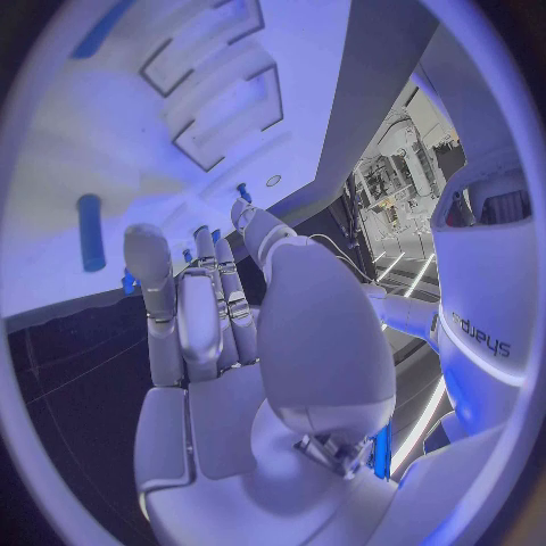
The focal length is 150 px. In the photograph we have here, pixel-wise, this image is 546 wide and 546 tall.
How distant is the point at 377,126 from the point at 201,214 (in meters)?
0.313

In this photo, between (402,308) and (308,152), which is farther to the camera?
(402,308)

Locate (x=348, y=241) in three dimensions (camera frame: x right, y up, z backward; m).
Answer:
(0.402, 0.121, -0.691)

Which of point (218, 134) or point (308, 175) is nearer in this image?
point (218, 134)

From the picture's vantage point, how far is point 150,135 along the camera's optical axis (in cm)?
6.6

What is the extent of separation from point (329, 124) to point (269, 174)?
0.093 metres

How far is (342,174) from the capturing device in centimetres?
34.7

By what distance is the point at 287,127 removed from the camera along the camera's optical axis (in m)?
0.122

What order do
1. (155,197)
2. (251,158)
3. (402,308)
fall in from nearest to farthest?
(155,197), (251,158), (402,308)

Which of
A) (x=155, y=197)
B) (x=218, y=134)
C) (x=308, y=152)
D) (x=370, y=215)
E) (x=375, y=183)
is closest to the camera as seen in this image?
(x=218, y=134)

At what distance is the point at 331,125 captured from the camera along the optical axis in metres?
0.148

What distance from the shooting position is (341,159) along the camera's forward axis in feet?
0.847

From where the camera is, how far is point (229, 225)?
0.264m

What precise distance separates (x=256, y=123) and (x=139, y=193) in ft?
0.350

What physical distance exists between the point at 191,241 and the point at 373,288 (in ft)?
1.675

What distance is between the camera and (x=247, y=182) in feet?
0.574

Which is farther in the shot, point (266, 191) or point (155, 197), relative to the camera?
point (266, 191)

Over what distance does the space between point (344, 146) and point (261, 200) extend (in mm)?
166

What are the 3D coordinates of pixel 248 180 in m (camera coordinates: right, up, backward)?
(-0.023, 0.089, -0.172)

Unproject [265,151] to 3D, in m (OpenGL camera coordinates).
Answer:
(-0.002, 0.100, -0.141)

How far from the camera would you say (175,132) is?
0.066 meters

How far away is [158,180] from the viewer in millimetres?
101

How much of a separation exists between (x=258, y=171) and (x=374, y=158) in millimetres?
3376
